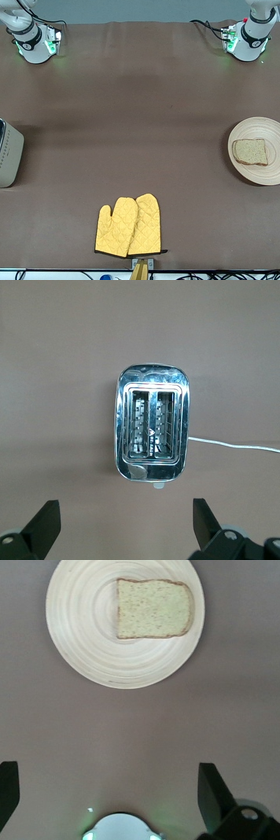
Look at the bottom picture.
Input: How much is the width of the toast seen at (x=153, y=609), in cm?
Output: Looks like 14.4 centimeters.
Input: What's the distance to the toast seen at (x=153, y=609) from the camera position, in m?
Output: Maybe 0.582 meters.
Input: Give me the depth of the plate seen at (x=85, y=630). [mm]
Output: Somewhere near 619 millimeters.
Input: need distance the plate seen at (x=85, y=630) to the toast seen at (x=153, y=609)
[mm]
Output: Best guess: 143 millimeters.
